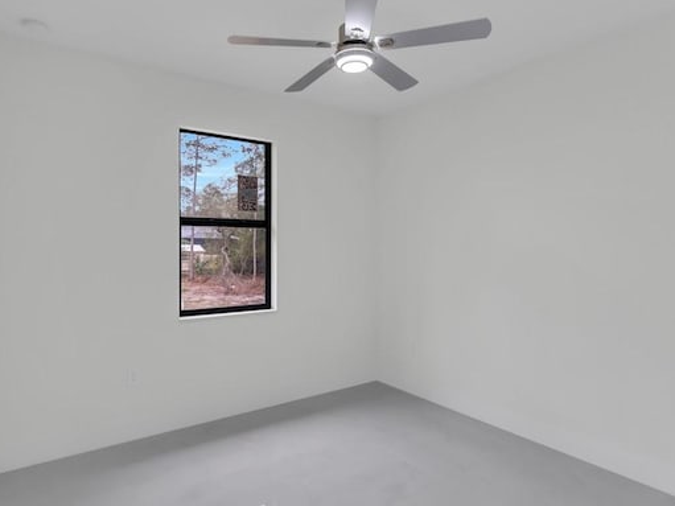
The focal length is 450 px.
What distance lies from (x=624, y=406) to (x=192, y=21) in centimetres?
331

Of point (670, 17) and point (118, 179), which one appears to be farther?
point (118, 179)

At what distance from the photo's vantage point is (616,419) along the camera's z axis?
270cm

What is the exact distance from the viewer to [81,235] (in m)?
2.81

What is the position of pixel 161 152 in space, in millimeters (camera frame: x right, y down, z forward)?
(-1246, -712, 3123)

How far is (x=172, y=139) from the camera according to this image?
3.18 meters

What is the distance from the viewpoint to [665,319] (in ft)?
8.23

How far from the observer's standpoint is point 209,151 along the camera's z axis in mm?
3517

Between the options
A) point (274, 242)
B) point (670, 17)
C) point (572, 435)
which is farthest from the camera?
point (274, 242)

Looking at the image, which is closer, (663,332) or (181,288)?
(663,332)

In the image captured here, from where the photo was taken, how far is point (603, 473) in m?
2.69

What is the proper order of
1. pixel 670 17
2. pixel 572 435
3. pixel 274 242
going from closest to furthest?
1. pixel 670 17
2. pixel 572 435
3. pixel 274 242

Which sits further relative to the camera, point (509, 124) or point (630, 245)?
point (509, 124)

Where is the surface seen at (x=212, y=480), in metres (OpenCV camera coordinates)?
(-0.71, 1.28, 2.52)

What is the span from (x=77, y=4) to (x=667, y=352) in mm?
3651

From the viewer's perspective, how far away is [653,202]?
100 inches

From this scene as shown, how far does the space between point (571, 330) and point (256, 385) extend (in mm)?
2322

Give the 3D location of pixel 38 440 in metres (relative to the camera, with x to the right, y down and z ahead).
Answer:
(-1.81, 1.13, 2.66)

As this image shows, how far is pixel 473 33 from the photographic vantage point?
1.98 m

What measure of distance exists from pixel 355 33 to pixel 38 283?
7.65 ft

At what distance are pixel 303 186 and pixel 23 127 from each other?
6.69ft

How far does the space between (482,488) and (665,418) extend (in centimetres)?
106

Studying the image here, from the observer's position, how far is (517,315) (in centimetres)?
323
